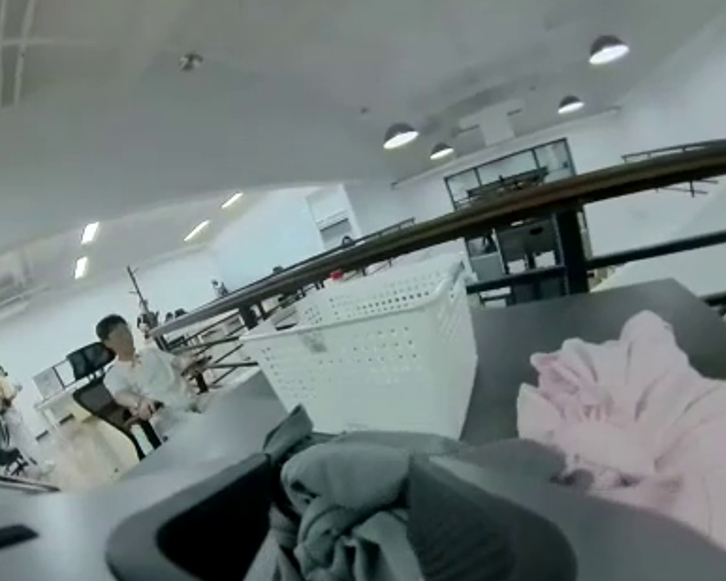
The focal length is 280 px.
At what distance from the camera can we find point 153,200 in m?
2.408

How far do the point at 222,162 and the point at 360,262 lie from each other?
2931mm

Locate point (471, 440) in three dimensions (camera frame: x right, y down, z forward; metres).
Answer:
(0.147, 0.197, 0.339)

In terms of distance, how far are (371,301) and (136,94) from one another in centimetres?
333.2

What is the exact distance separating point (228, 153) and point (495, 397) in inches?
144.66

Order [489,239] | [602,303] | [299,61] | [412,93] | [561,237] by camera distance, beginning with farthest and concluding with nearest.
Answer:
[489,239], [412,93], [299,61], [561,237], [602,303]

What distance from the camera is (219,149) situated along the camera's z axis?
2928mm

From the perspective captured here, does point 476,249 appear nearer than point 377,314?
No

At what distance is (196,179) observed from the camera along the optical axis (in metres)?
2.759

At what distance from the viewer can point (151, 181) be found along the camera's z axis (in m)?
2.367

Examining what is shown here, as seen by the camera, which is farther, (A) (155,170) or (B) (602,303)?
(A) (155,170)

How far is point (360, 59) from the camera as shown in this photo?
331.8 centimetres

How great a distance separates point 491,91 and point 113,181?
6046mm

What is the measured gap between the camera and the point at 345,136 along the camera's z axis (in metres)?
4.721

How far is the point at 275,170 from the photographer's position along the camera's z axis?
3.651 meters

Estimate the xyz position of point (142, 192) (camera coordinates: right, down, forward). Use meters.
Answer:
(-2.155, -1.018, 2.306)

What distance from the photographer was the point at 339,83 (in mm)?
3654

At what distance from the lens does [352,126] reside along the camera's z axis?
4771 mm

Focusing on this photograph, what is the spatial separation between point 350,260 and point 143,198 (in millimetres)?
2621

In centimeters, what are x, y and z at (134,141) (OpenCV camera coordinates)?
(-219.1, -151.7, 215.9)

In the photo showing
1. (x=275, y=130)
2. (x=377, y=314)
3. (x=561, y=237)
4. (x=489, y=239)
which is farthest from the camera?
(x=489, y=239)

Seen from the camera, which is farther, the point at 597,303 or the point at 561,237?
the point at 561,237

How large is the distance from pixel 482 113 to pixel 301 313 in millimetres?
6244
